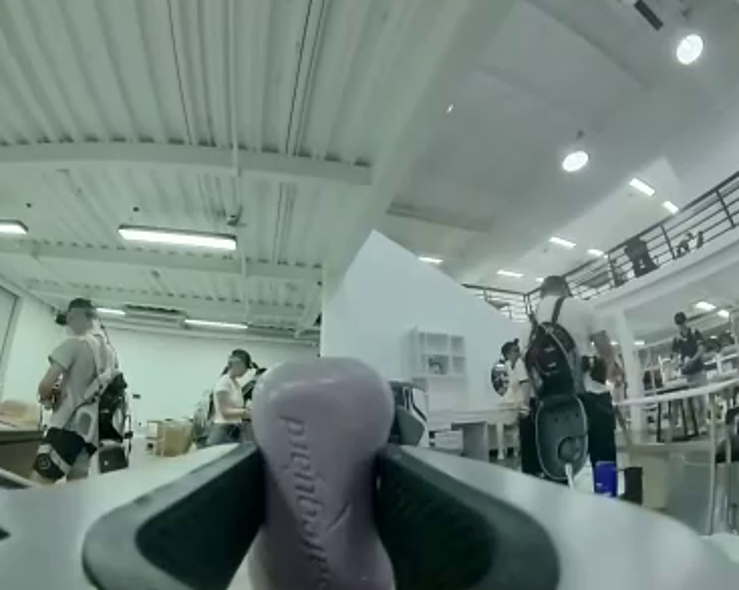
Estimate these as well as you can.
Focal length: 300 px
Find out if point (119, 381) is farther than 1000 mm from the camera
Yes.
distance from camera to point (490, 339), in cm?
462.1
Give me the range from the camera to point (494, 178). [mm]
6028
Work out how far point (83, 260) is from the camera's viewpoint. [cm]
280.6
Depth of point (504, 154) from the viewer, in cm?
541.8
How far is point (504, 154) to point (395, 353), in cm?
441.6
